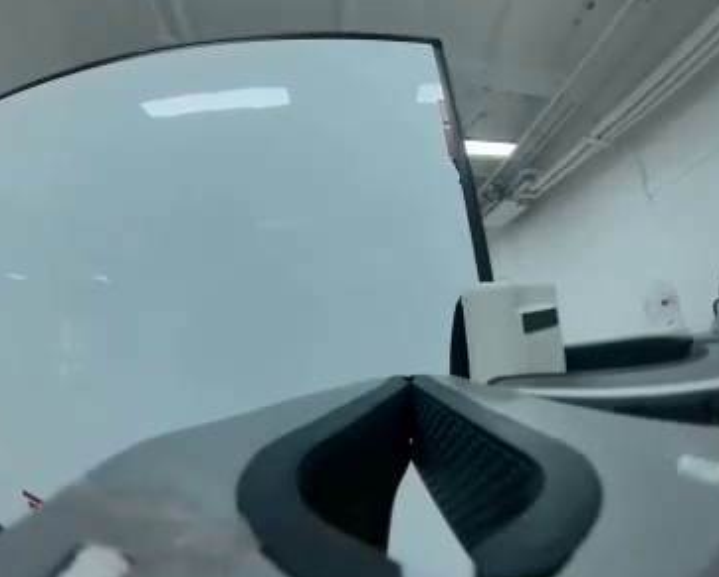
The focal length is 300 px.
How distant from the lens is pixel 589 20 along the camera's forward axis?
66.70 inches

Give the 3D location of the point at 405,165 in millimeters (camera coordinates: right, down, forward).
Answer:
(68, -187, 425)

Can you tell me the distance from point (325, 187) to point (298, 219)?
0.205 ft

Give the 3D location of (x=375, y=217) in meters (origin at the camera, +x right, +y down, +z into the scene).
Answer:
(0.022, -0.101, 0.416)

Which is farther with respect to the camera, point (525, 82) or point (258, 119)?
point (525, 82)

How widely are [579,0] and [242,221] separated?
3555mm

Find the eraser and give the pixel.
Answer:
(512, 328)

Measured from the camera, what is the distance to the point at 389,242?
41.3 cm

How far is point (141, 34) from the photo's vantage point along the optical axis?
76.15 inches

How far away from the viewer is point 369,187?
16.57 inches

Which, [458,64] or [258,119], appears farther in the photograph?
[458,64]

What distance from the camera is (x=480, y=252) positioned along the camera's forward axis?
397 millimetres

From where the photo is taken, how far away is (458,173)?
42.4 cm

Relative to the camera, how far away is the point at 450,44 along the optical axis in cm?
227.7

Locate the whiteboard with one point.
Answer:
(195,264)

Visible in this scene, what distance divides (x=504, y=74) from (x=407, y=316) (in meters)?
3.50

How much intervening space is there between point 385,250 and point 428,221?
0.08 m

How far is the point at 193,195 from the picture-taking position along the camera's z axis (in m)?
0.42
